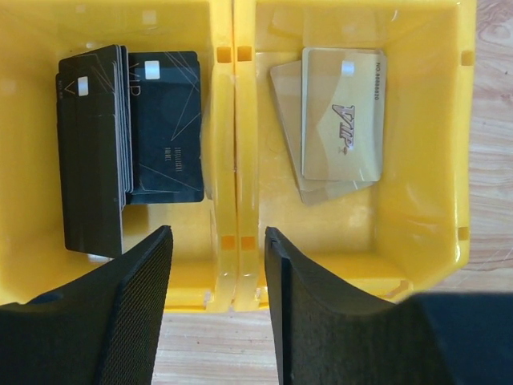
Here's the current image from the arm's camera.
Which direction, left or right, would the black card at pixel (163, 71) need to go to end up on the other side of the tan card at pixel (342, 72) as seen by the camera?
Right.
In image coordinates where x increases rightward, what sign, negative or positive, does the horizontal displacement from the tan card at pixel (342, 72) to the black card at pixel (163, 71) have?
Negative.
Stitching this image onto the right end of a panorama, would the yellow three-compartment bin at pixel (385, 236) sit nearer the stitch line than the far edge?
No.
